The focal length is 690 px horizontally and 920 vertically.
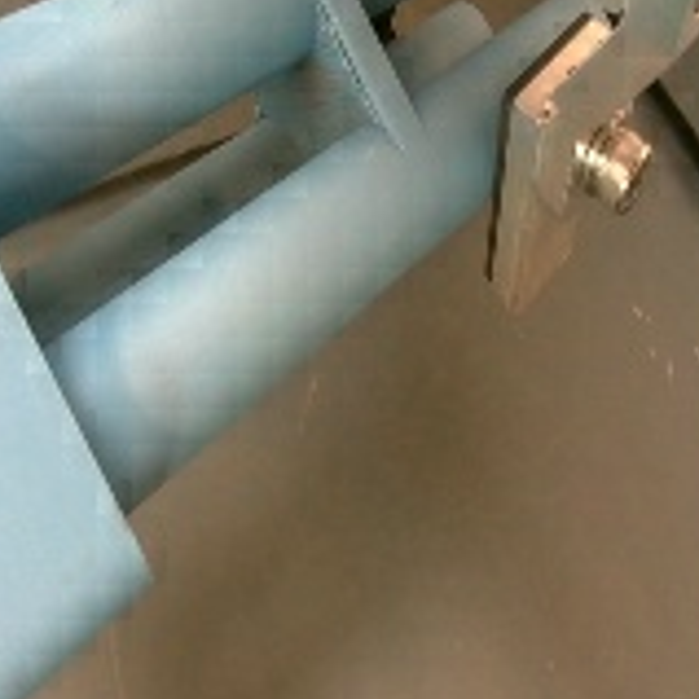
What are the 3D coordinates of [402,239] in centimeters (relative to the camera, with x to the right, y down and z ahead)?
(0.8, -1.3, 10.5)

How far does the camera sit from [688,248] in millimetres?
258

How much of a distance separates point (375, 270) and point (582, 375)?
157 mm

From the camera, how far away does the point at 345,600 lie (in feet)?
0.69

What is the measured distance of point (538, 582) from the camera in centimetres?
21.1

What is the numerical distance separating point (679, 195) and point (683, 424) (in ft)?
0.26

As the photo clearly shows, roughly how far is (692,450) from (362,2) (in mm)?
174

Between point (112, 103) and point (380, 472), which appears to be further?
point (380, 472)

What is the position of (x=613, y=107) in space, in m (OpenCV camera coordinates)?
(0.044, -0.030, 0.110)

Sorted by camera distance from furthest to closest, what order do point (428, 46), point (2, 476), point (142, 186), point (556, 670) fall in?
point (142, 186), point (556, 670), point (428, 46), point (2, 476)

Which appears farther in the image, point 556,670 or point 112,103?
point 556,670

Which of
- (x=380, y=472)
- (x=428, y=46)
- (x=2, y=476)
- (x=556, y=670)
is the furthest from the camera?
(x=380, y=472)

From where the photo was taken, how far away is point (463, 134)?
0.368 ft

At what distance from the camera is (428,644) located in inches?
8.09

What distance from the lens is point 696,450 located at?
0.742ft

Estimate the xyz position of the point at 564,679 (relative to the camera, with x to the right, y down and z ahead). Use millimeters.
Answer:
(63, 72, 200)

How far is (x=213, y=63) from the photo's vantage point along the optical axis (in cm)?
10.0

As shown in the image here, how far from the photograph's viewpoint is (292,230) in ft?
0.32

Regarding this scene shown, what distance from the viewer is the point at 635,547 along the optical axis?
21.4cm

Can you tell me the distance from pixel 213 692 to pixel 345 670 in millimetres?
38

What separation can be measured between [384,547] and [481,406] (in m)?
0.05

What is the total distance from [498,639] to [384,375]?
75 millimetres
